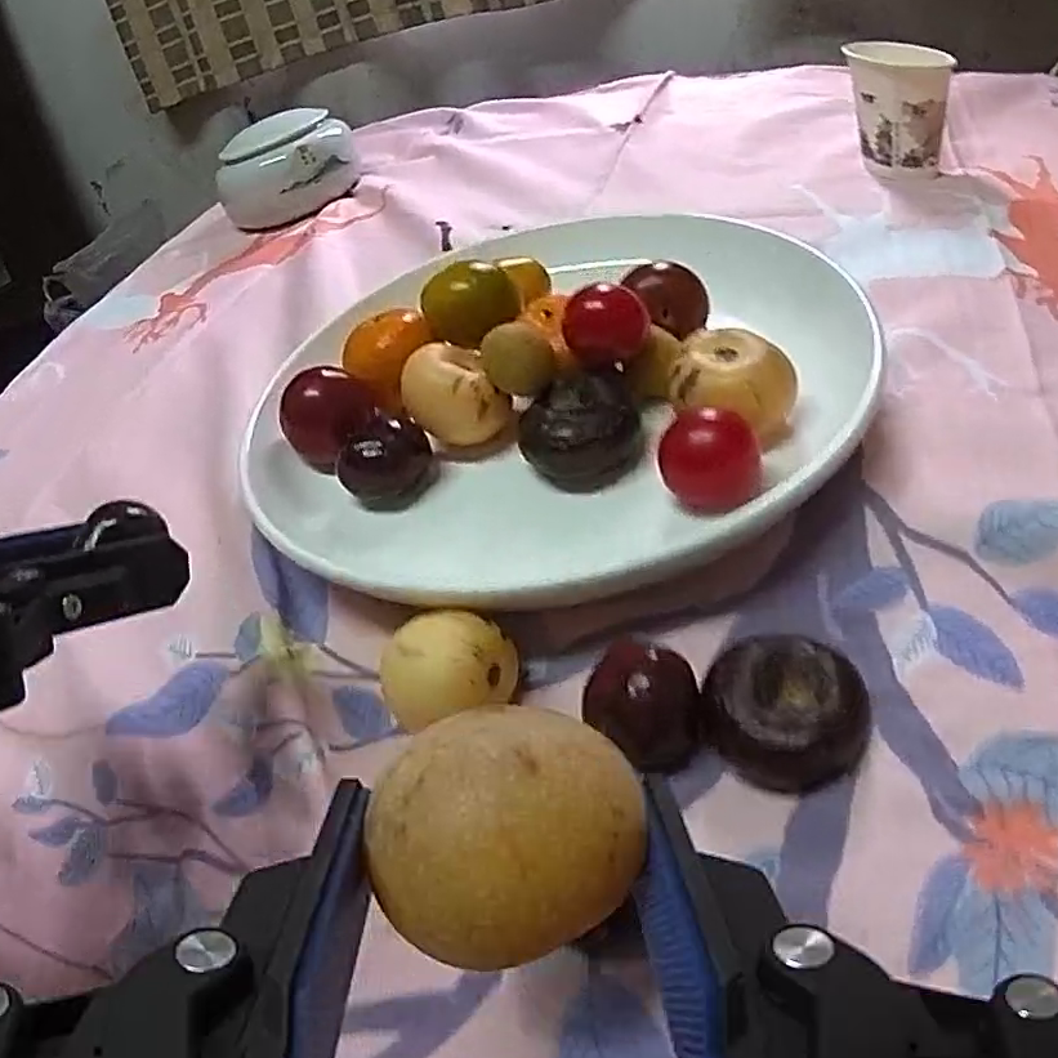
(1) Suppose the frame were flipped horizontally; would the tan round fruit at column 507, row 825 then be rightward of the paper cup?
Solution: yes
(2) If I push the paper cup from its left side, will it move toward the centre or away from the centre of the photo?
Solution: away from the centre
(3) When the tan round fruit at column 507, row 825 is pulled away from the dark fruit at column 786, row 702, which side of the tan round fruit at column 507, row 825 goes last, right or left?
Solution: right
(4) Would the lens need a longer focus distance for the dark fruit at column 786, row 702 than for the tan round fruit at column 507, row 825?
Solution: yes
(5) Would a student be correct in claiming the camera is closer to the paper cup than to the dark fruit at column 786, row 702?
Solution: no
